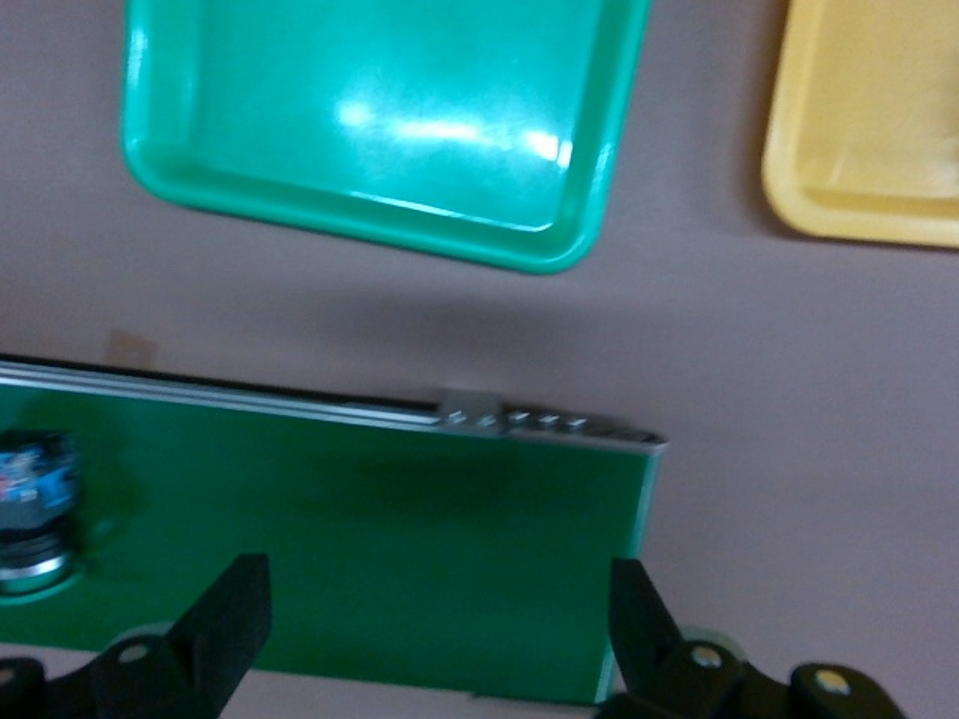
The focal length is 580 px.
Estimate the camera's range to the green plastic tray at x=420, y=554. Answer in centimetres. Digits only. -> 29.7
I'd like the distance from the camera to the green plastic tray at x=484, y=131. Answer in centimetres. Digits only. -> 31.5
